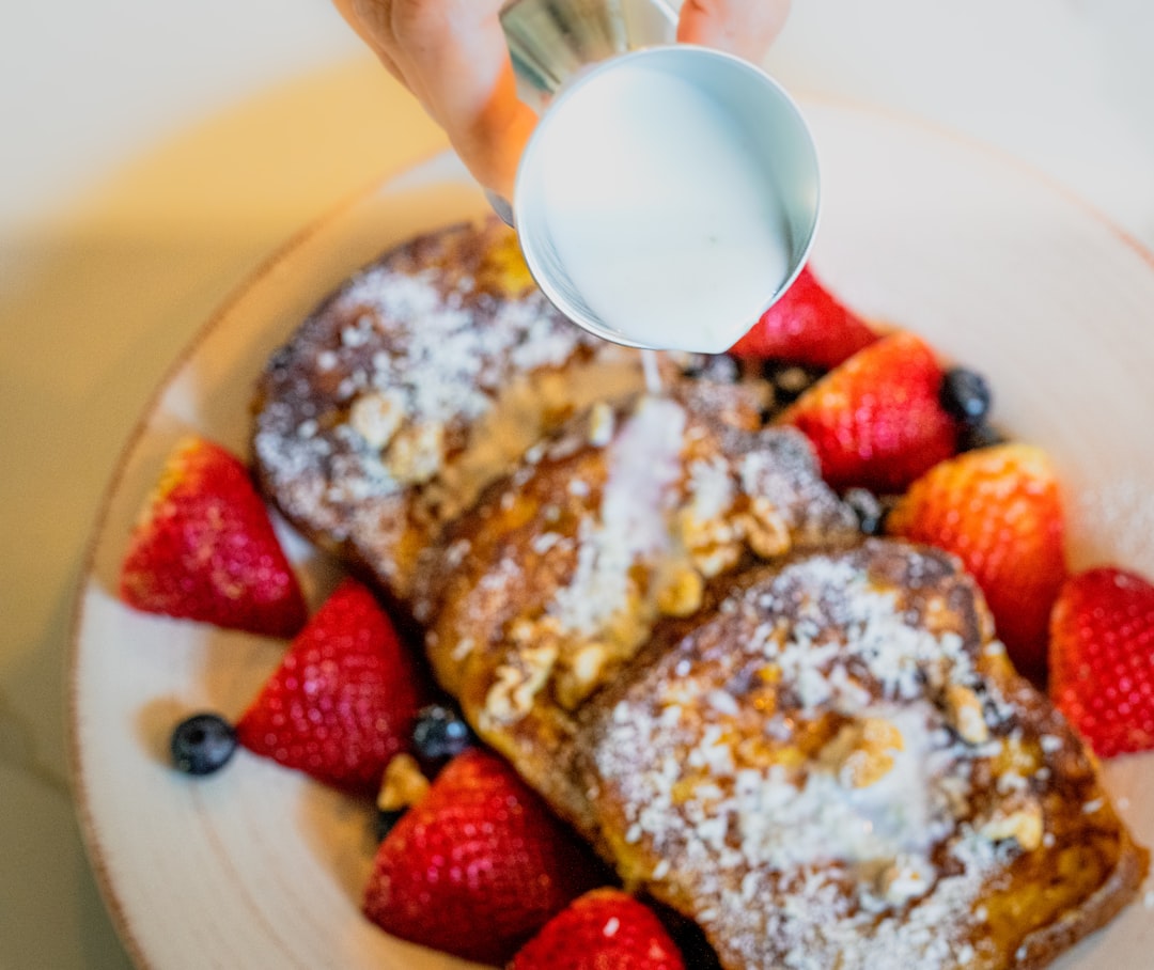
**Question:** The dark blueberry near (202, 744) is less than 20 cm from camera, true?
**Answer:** No

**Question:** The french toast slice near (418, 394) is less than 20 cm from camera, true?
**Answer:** No

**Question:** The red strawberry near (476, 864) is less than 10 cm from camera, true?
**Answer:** No

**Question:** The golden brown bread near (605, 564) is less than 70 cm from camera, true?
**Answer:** Yes

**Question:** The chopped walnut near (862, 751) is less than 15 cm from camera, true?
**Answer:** No

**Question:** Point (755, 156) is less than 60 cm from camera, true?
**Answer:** Yes

